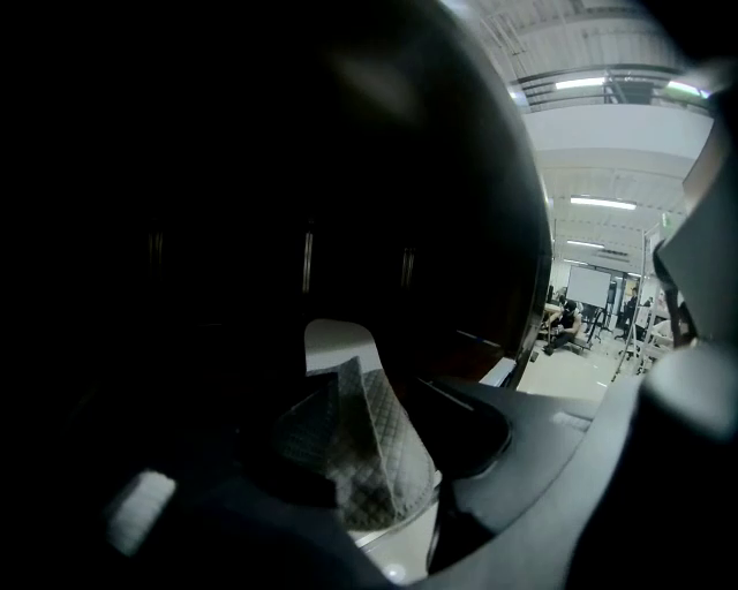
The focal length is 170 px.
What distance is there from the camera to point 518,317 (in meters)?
0.340

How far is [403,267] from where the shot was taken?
2.110 ft

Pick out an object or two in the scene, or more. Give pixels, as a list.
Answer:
- slipper [359, 444]

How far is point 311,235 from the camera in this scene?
421 mm
